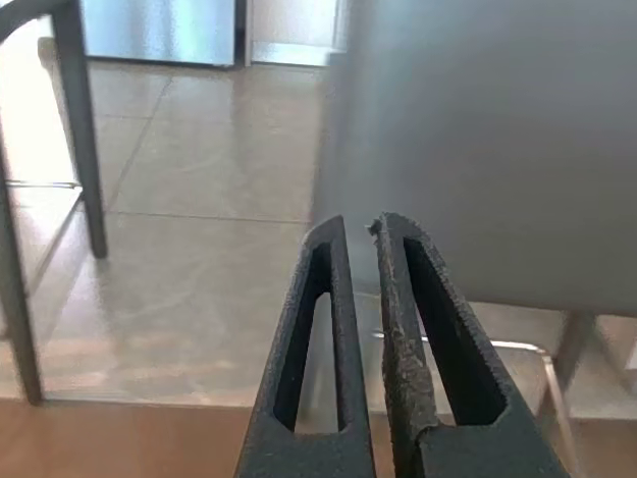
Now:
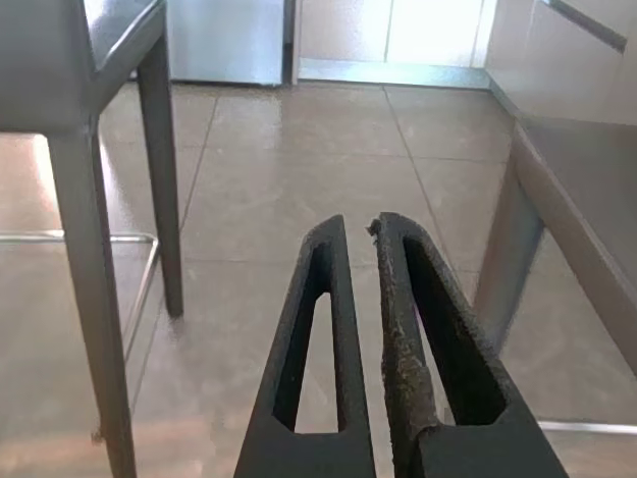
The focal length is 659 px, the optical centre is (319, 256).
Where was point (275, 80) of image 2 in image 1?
[227, 61]
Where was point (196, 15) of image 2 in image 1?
out of view
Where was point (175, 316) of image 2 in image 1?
[100, 257]
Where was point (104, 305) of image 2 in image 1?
out of view
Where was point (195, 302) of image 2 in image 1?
[119, 246]
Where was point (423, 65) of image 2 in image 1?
hidden
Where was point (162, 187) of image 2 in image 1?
[81, 135]
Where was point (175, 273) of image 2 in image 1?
[98, 218]
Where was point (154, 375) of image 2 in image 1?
[73, 304]
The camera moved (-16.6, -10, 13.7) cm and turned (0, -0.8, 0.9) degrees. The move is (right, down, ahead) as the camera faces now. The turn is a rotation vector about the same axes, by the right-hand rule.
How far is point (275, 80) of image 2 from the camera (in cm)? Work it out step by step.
Same point in image 1: (227, 61)
Lens distortion: small
Corrected for the turn = (227, 61) rotated by (0, 0.8, -0.9) degrees = (233, 63)
Parallax in x = 233 - 275 = -42 px
Pixels from centre = 233 - 319 = -86 px
Depth = (focal length * move right - pixels from centre * move ahead) / parallax = (659 * (-16.6) - (-86) * 13.7) / (-42) = (-10939.4 - (-1178.2)) / (-42) = -9761.2 / (-42) = 232.4 cm
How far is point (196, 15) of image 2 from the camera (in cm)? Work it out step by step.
Same point in image 1: out of view, so can't triangulate
Depth by eye ~ 221.7 cm
